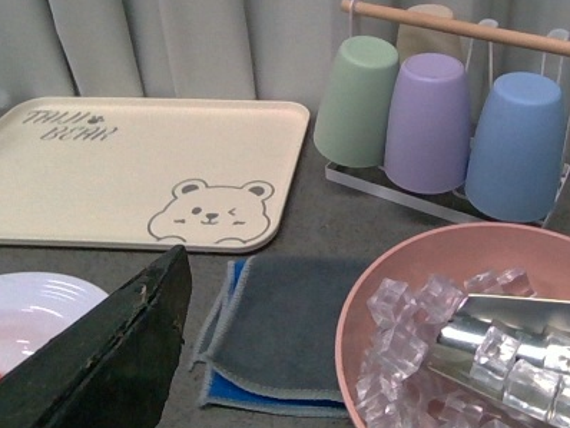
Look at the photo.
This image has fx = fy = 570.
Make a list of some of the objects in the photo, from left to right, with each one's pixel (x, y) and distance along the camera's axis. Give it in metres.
- green cup: [351, 123], 0.518 m
- clear ice cube: [393, 302], 0.358 m
- clear ice cube: [400, 352], 0.331 m
- purple cup: [428, 126], 0.472 m
- clear ice cube: [440, 297], 0.362 m
- clear ice cube: [483, 282], 0.387 m
- clear ice cube: [497, 352], 0.323 m
- clear ice cube: [513, 281], 0.382 m
- blue cup: [516, 158], 0.444 m
- clear ice cube: [529, 388], 0.305 m

